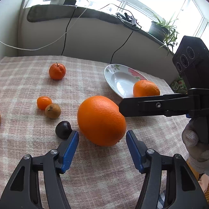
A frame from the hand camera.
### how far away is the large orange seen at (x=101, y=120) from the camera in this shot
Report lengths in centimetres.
11.3

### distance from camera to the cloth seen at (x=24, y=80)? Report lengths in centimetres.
17.3

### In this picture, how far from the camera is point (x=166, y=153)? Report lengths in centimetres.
18.1

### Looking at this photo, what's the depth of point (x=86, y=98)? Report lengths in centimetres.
20.7

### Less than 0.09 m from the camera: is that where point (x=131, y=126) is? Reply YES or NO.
NO.

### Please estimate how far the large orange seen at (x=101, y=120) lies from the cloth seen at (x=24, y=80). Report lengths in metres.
0.210

